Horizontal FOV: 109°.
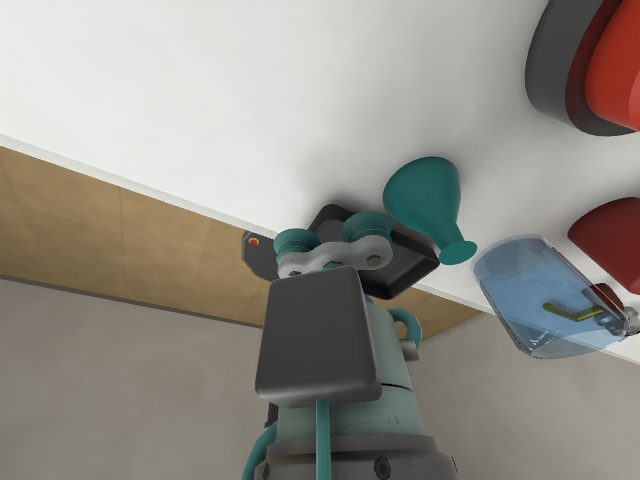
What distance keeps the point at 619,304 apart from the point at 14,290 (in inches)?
113.04

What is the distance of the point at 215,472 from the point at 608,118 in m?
2.309

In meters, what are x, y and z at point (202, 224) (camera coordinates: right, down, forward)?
(-0.680, -0.090, 1.323)

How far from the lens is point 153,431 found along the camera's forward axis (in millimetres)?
1512

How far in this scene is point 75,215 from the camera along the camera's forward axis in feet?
4.103

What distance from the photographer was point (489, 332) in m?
2.094

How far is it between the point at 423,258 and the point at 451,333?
2.683m

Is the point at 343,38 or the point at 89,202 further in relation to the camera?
the point at 89,202

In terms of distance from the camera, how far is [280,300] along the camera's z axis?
7.4 centimetres

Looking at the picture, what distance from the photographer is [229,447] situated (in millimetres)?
1640

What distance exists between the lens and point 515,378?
182.9 centimetres

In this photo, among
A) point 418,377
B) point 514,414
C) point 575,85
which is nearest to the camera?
point 575,85

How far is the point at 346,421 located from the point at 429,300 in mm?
2218

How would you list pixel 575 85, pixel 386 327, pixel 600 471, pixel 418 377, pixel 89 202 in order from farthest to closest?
pixel 418 377
pixel 600 471
pixel 89 202
pixel 575 85
pixel 386 327

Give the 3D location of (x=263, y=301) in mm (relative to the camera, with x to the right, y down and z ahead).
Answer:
(-479, 521, 1937)

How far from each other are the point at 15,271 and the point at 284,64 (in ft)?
8.326

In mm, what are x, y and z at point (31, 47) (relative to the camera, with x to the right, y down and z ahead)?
(-149, -99, 118)

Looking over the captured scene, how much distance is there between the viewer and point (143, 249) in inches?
57.19

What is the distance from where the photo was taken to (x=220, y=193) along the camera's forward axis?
7.19 inches

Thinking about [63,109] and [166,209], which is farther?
[166,209]

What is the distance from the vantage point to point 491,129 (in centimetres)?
15.4

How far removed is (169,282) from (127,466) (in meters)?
1.095

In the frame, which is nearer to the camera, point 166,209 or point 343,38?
point 343,38
